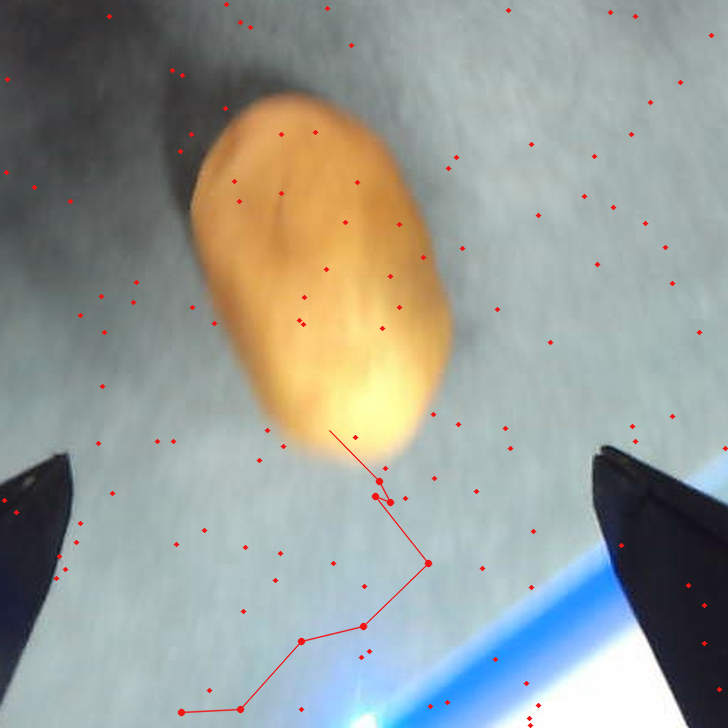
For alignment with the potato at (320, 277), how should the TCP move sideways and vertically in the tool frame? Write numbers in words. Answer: Left: zero centimetres and up: two centimetres.
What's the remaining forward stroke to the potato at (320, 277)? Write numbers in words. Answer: Five centimetres.
